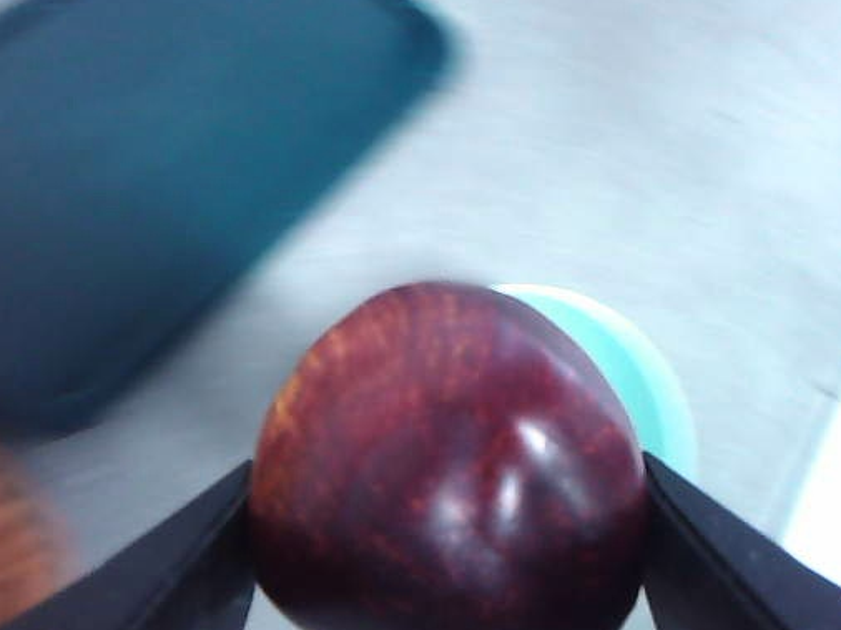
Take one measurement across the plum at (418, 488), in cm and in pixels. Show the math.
True size ≈ 5.6 cm
Endpoints: (251, 488), (647, 488)
Size in pixels = 647 − 251 = 396 px
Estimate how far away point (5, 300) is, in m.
0.291
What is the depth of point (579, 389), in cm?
10.8
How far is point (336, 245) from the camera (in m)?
0.340
